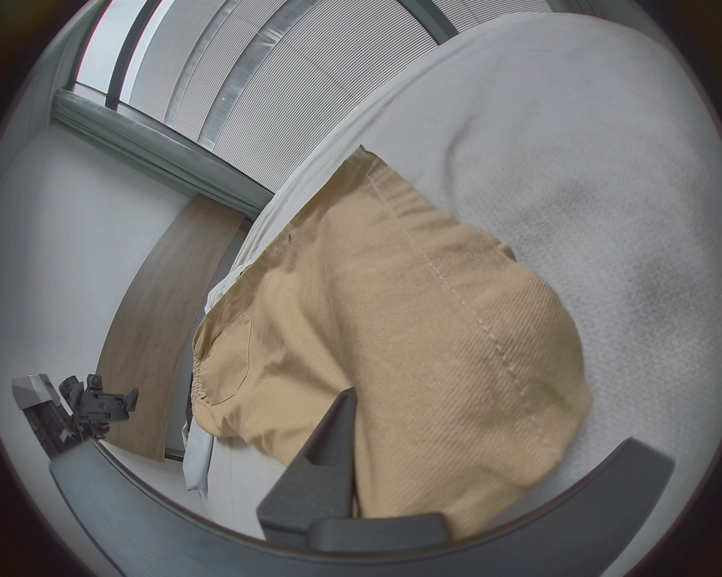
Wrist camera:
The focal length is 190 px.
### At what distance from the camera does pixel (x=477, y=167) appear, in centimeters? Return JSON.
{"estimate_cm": 9.3}

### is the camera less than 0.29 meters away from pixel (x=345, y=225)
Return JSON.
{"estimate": true}

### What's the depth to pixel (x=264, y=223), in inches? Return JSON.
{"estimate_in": 28.9}

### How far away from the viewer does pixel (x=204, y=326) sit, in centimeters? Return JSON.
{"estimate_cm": 25.9}

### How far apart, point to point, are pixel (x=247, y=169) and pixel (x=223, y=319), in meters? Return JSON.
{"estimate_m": 1.283}

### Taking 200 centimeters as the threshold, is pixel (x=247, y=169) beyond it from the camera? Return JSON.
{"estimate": false}

